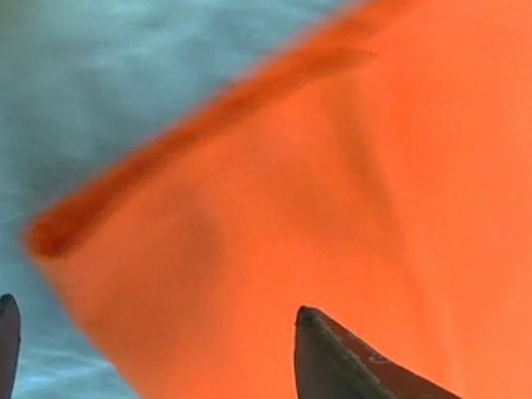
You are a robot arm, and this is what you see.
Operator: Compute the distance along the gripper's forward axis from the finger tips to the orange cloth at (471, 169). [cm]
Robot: 8.5 centimeters
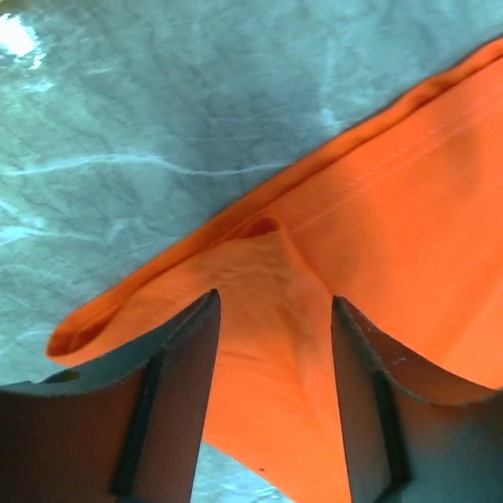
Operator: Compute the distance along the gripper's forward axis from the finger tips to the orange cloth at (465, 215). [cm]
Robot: 4.8 centimeters
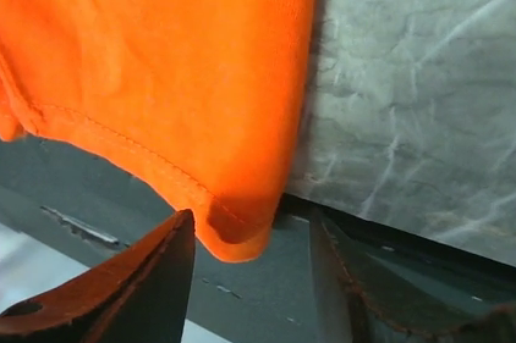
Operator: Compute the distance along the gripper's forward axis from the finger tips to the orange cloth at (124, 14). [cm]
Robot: 3.4 centimeters
